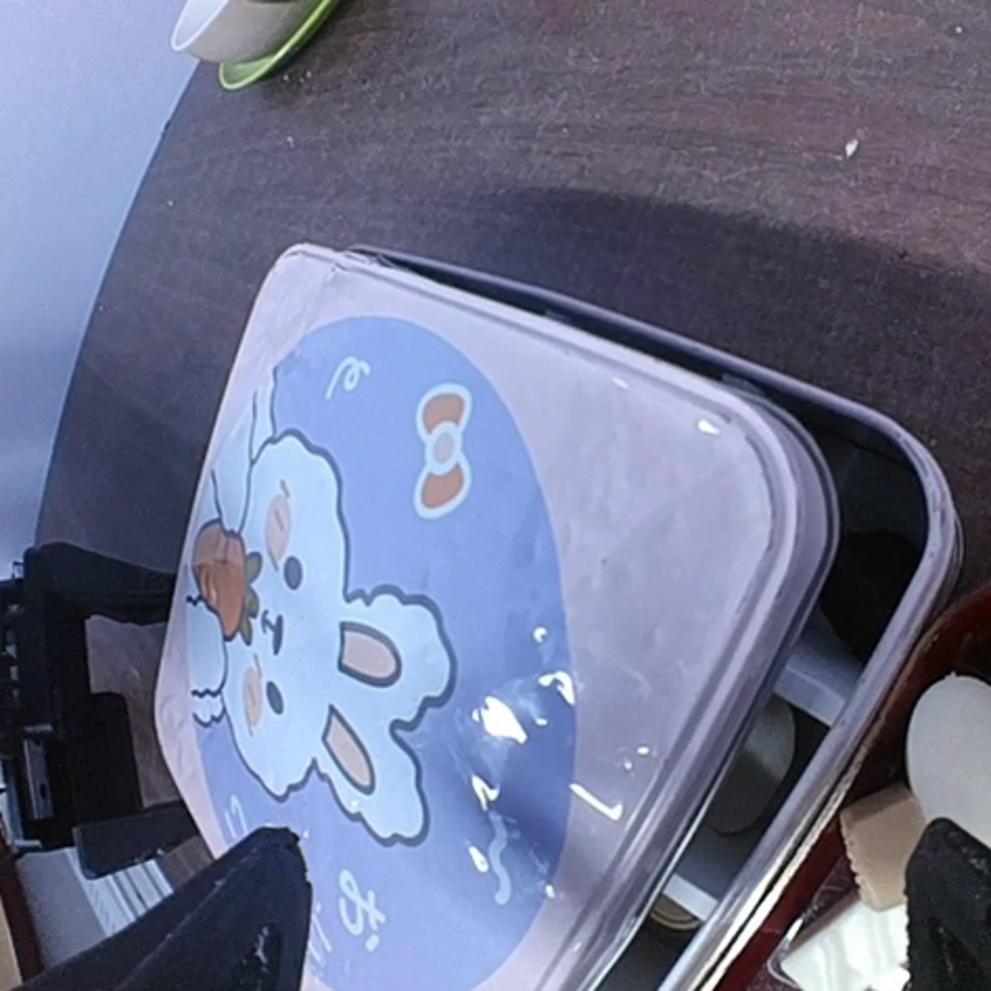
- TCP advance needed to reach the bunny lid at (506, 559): 4 centimeters.
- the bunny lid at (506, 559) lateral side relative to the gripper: Left.
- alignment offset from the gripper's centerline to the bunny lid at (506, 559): 2 centimeters to the left; 3 centimeters up.
